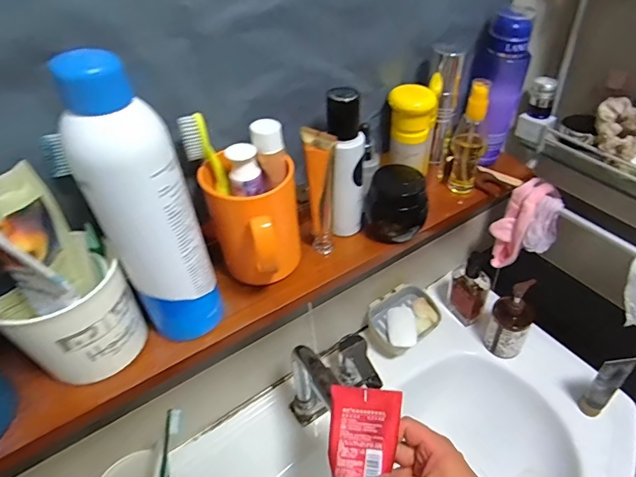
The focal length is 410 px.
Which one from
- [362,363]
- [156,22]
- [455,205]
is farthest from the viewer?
[362,363]

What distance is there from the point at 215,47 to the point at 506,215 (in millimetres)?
576

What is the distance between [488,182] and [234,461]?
557 millimetres

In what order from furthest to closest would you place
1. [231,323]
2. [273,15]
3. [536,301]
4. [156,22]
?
1. [536,301]
2. [231,323]
3. [273,15]
4. [156,22]

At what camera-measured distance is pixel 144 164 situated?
0.914 feet

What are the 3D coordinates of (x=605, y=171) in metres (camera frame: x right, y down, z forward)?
(0.427, -0.100, 0.553)

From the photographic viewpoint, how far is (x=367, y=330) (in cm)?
75.0

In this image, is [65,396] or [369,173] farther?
[369,173]

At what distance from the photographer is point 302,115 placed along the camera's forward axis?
1.396 ft

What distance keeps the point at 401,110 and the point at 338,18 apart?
0.11 meters

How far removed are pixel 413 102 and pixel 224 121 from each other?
0.667 feet

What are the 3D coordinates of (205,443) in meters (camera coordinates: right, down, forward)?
(-0.162, 0.306, 0.665)

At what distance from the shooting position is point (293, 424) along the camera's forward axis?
2.283 feet

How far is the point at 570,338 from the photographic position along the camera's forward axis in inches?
37.83

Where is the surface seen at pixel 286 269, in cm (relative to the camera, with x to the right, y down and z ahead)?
(-2.9, 3.2, 43.7)

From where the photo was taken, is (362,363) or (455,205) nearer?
(455,205)

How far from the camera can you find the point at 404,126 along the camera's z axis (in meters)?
0.46

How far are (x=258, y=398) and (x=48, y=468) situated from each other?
26.7 centimetres

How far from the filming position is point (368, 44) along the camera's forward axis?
1.379ft

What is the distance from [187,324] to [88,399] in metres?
0.09

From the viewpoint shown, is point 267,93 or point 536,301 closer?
point 267,93

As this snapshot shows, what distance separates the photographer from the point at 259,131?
36.4cm

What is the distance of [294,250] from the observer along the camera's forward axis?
43.7 centimetres
